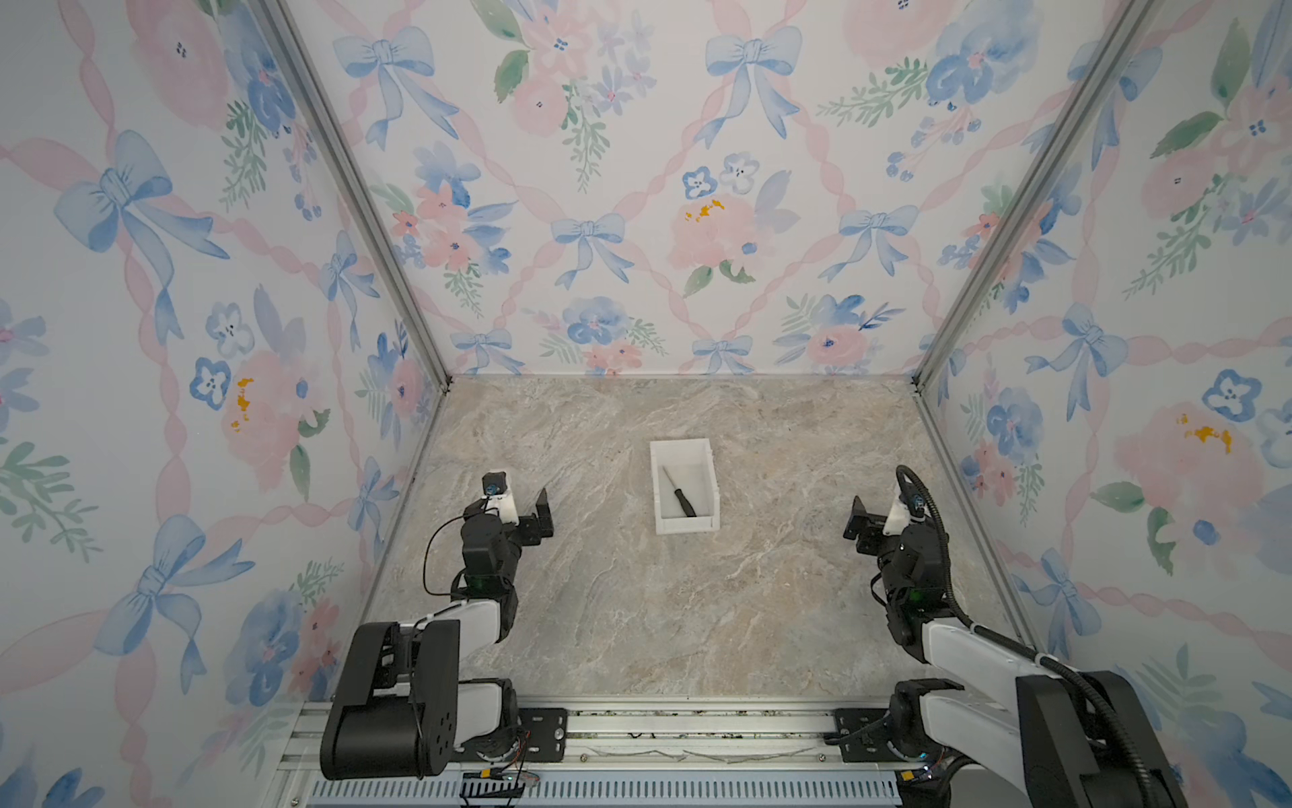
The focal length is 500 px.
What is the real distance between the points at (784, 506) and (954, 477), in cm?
39.6
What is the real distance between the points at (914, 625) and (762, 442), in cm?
52.0
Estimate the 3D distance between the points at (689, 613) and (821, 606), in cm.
23.3
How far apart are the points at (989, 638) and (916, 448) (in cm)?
60.2
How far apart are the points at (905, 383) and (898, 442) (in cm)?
21.1
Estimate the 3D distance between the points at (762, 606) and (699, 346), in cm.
60.1
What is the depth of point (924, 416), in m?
1.17
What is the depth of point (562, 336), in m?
1.17
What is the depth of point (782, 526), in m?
0.98
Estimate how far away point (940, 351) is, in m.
1.17
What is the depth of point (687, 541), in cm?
96.3
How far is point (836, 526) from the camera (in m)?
0.98
